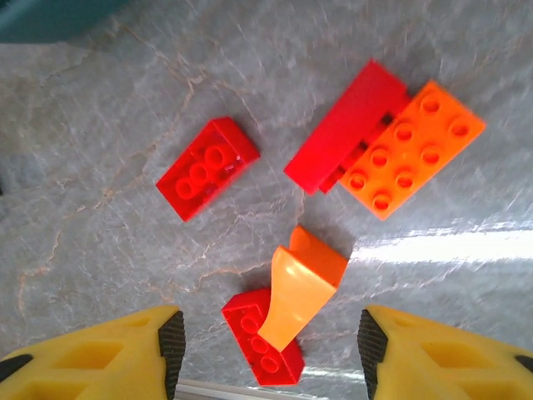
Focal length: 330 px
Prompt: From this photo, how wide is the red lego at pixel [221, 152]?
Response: Something like 1.2 inches.

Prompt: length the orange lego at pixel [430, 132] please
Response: Roughly 2.5 inches at its longest.

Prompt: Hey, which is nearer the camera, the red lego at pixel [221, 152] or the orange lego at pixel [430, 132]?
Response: I'd say the orange lego.

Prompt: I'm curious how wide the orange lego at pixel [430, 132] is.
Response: Somewhere near 1.2 inches.

